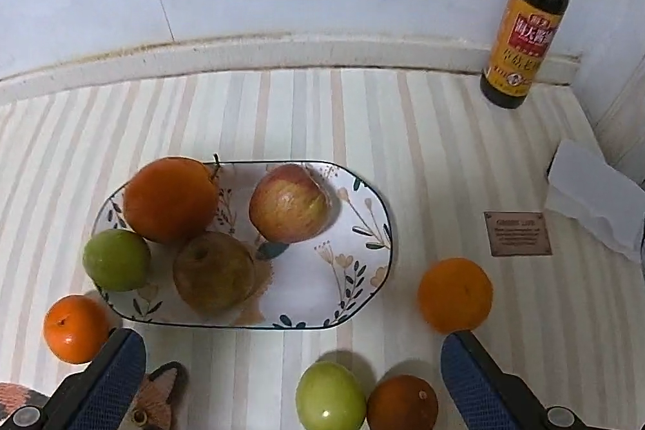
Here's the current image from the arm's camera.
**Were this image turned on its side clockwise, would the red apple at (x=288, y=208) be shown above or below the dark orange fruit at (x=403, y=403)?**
Above.

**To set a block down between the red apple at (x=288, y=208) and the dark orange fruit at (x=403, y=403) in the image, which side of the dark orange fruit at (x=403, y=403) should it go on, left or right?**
Left.

